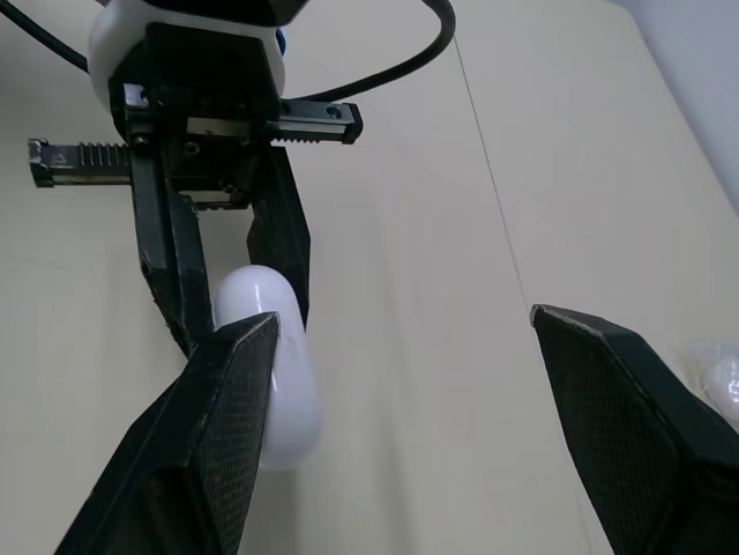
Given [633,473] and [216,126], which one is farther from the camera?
[216,126]

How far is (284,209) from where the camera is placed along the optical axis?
5.56 inches

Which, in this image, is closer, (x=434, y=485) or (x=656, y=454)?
(x=656, y=454)

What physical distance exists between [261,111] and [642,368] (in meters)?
0.121

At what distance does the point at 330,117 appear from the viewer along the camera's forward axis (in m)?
0.154

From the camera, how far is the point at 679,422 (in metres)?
0.059

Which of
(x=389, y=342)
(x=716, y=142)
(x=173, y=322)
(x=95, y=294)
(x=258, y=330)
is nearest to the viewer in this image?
(x=258, y=330)

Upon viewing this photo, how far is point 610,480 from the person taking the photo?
7.1 centimetres

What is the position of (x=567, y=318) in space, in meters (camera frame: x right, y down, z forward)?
(0.039, 0.007, 0.088)

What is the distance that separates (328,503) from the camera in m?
0.217

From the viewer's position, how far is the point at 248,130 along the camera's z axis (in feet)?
0.455

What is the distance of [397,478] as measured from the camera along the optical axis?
0.774 feet

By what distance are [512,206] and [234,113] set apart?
11.34 inches

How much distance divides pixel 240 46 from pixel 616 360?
0.427 feet

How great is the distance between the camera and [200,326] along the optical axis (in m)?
0.111

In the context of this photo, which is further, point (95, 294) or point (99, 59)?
point (95, 294)

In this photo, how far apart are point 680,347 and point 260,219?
1.269 feet

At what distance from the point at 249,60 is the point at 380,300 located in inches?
6.72

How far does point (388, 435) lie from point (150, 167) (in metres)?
0.180

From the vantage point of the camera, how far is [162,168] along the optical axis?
12.9 cm

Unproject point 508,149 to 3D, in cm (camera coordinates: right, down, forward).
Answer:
(12.6, -11.8, 40.5)

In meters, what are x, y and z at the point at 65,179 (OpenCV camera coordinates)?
(-0.092, -0.031, 0.135)

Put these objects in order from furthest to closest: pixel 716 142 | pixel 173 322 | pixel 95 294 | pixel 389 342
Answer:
pixel 716 142, pixel 389 342, pixel 95 294, pixel 173 322
